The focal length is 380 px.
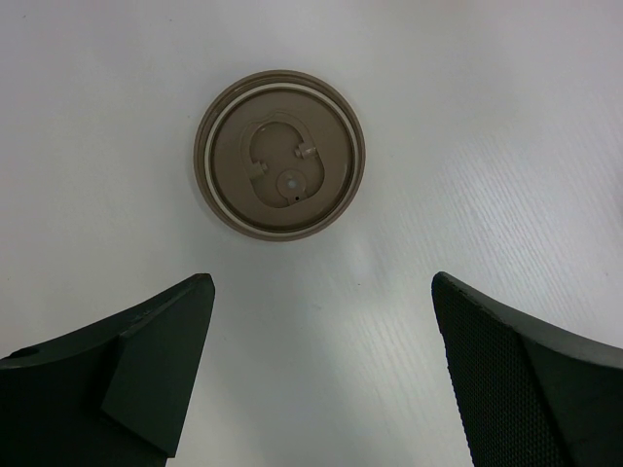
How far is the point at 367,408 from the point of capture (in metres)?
0.27

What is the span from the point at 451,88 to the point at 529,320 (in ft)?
0.70

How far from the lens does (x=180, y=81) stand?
0.27 m

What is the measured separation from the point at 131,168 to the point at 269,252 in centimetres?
11.5

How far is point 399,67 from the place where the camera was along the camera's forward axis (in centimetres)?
26.5

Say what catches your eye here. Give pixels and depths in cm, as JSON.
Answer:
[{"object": "tan lid", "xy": [282, 154], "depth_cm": 26.2}]

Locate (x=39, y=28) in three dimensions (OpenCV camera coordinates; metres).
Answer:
(-0.199, -0.148, 0.270)

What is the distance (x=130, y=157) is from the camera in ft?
0.88

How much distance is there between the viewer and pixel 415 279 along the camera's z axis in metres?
0.27

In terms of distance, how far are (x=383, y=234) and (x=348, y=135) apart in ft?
0.24

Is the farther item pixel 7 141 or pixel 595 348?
pixel 7 141

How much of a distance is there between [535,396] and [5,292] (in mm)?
332

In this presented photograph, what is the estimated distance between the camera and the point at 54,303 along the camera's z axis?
0.885 feet

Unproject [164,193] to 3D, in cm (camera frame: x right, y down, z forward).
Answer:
(-10.8, -2.9, 26.8)

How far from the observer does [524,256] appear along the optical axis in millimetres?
264

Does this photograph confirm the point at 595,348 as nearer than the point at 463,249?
Yes

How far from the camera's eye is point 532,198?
26.4 centimetres
